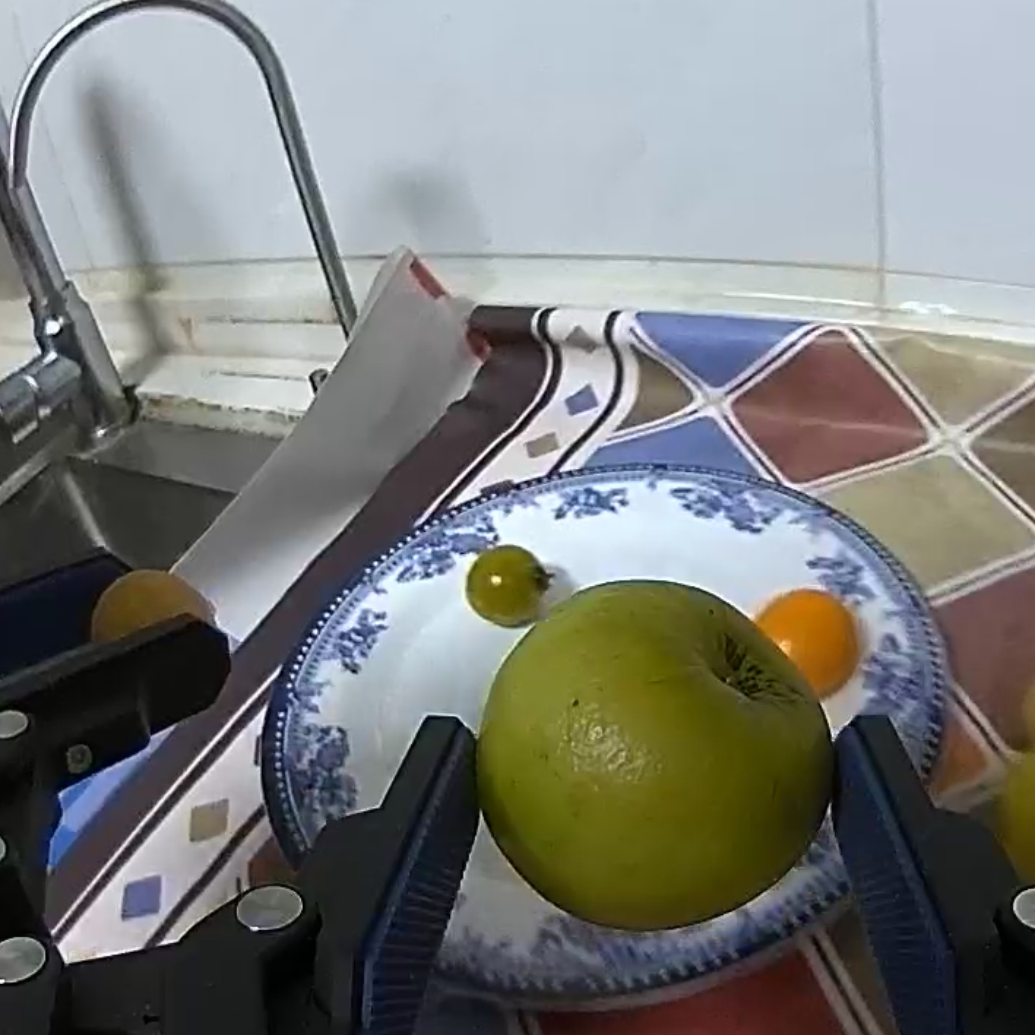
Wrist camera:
> Looking at the green apple @ (654, 750), how wide is it?
About 0.046m.
> Based on this photo, what's the distance between the green apple @ (654, 750) and the small orange fruit @ (807, 624)?
Roughly 0.169m in a straight line.
> Next: the green apple @ (654, 750) or the small orange fruit @ (807, 624), which is closer to the camera?
The green apple is in front.
